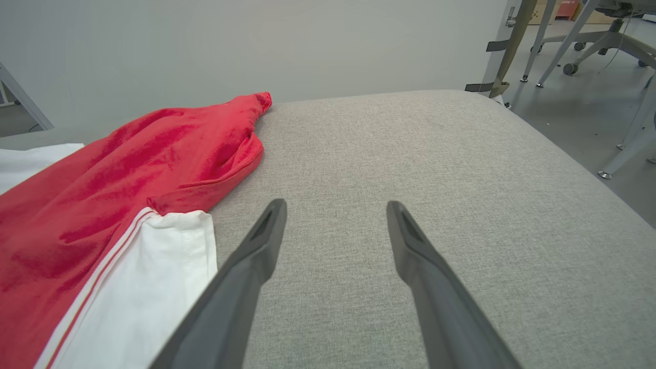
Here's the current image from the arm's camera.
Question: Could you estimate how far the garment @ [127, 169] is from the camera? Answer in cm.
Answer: 26.9 cm.

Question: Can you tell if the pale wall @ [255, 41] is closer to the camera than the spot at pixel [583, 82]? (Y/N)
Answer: Y.

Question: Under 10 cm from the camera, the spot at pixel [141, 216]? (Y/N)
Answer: N.

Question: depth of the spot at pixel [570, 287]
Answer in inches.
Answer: 6.8 in.

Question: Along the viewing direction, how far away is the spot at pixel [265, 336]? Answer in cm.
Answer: 16.1 cm.

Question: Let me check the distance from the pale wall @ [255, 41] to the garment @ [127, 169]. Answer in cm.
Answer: 40.4 cm.

